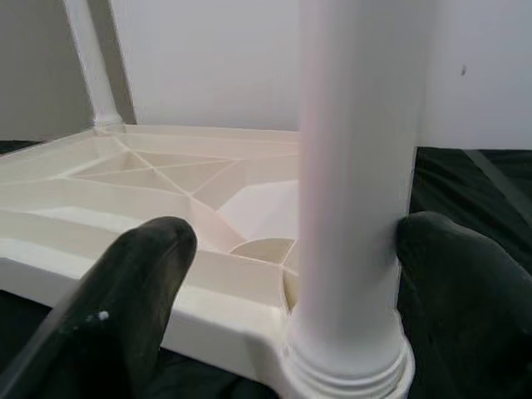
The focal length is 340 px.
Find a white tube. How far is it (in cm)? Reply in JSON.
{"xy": [362, 53], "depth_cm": 7.8}
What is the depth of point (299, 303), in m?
0.120
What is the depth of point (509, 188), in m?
0.344
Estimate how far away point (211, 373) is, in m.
0.154
